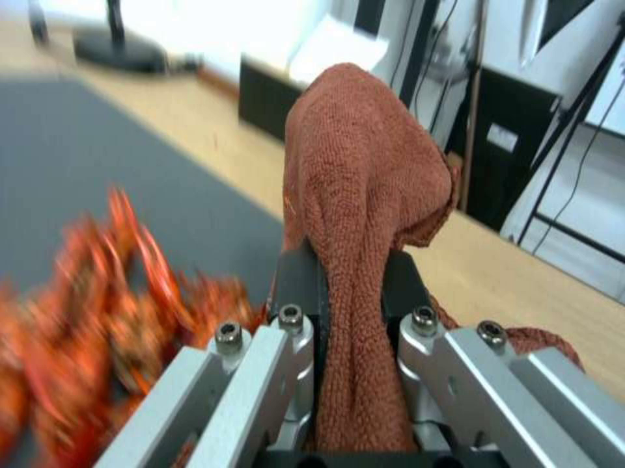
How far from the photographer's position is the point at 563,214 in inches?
89.77

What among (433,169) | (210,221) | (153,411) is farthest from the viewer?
(210,221)

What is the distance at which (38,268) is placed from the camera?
0.750 feet

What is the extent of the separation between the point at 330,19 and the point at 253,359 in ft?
2.09

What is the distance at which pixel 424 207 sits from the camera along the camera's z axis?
13.6 cm

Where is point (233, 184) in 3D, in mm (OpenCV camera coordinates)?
(-99, -47, 389)

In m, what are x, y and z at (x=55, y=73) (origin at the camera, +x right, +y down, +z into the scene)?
(-0.394, -0.185, 0.477)

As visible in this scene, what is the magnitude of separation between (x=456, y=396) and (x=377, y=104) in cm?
9.8

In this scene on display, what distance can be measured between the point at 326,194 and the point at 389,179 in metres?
0.03

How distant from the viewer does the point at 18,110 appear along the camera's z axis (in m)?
0.38

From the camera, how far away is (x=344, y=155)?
0.12 meters

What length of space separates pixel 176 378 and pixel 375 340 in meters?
0.06

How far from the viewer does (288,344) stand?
83mm

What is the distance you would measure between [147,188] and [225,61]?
410 mm

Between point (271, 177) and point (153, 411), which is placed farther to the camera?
point (271, 177)

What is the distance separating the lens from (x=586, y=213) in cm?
225.9

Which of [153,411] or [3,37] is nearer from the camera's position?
[153,411]

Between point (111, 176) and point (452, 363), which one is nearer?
point (452, 363)

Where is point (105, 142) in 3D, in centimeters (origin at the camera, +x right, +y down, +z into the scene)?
(-25.0, -8.5, 37.7)

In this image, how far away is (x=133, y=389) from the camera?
165mm

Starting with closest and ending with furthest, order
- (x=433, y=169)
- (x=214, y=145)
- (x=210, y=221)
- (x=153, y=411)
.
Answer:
(x=153, y=411)
(x=433, y=169)
(x=210, y=221)
(x=214, y=145)

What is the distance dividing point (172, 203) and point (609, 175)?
282.8cm

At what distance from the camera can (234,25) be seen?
0.63 metres
